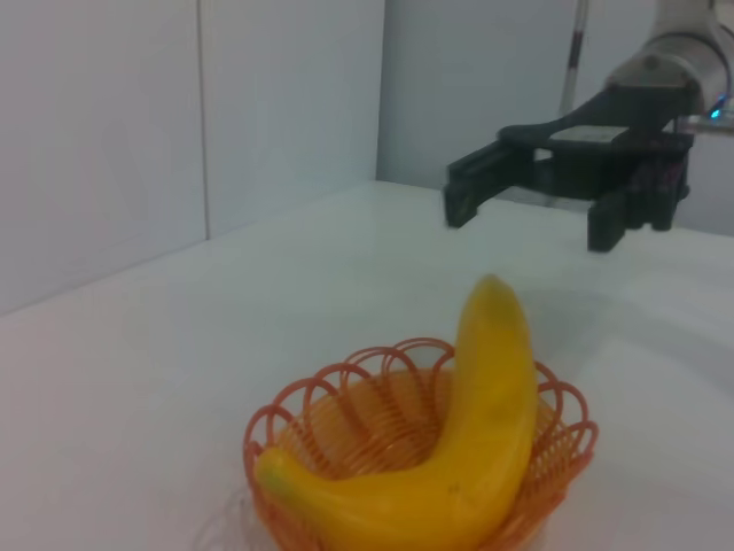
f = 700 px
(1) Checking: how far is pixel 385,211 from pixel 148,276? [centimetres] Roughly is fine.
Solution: That's roughly 31 centimeters.
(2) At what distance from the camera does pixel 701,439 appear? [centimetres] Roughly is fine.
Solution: Depth: 39 centimeters.
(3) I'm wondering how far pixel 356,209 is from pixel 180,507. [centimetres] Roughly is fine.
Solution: About 53 centimeters apart.
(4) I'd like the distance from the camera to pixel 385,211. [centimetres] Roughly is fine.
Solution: 81 centimeters or so.
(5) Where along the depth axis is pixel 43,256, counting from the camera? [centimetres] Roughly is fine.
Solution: It's about 51 centimeters away.
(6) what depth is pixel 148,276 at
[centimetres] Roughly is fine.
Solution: Maybe 58 centimeters.
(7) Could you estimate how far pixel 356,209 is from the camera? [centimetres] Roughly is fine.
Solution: It's roughly 81 centimeters from the lens.
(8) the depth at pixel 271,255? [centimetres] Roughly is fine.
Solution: Looks like 65 centimeters.
